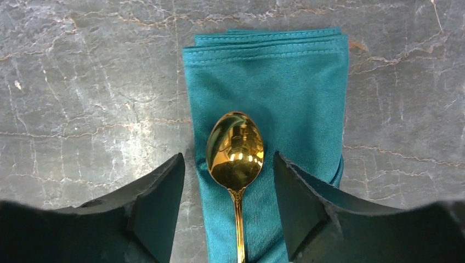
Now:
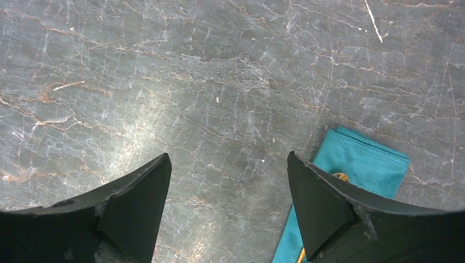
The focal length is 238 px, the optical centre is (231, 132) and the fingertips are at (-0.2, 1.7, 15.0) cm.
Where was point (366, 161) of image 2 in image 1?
[267, 72]
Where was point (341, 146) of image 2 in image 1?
[214, 66]
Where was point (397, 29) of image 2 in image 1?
out of view
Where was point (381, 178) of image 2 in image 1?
[307, 89]
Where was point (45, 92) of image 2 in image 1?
out of view
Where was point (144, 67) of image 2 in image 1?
out of view
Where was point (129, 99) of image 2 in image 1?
out of view
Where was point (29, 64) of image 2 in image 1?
out of view
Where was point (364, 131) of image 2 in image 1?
[259, 22]
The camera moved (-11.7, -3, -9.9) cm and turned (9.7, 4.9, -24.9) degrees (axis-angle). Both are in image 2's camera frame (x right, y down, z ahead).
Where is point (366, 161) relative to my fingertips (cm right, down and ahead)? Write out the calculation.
Match in image 1: (267, 72)
Lens distortion: small
Without the rotation = (267, 72) rotated by (-9.7, -4.9, 24.9) degrees = (259, 128)
Shift in x = 259 - 366 = -107 px
Pixels from centre = 259 - 231 = 28 px
Depth = (focal length * move right - pixels from centre * move ahead) / shift = (238 * (-11.7) - 28 * (-9.9)) / (-107) = (-2784.6 - (-277.2)) / (-107) = -2507.4 / (-107) = 23.4 cm
Right of the camera = (x - centre x) * depth / focal length = (366 - 231) * 23.4 / 238 = 13.3 cm
Down from the camera = (y - centre y) * depth / focal length = (161 - 132) * 23.4 / 238 = 2.9 cm
From the fingertips = (right, down, depth) - fingertips = (13.3, 2.9, 23.4) - (-0.2, 1.7, 15.0) = (13.5, 1.2, 8.4) cm
Between the fingers? no
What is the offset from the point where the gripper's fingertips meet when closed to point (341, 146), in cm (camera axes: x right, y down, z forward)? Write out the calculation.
Match in image 1: (214, 66)
Lens distortion: small
Without the rotation = (214, 66) rotated by (-9.7, -4.9, 24.9) degrees = (215, 101)
Shift in x = 215 - 341 = -126 px
Pixels from centre = 215 - 231 = -16 px
Depth = (focal length * move right - pixels from centre * move ahead) / shift = (238 * (-11.7) - (-16) * (-9.9)) / (-126) = (-2784.6 - 158.4) / (-126) = -2943 / (-126) = 23.4 cm
Right of the camera = (x - centre x) * depth / focal length = (341 - 231) * 23.4 / 238 = 10.8 cm
Down from the camera = (y - centre y) * depth / focal length = (146 - 132) * 23.4 / 238 = 1.4 cm
From the fingertips = (right, down, depth) - fingertips = (10.8, 1.4, 23.4) - (-0.2, 1.7, 15.0) = (11.0, -0.3, 8.4) cm
Between the fingers? no
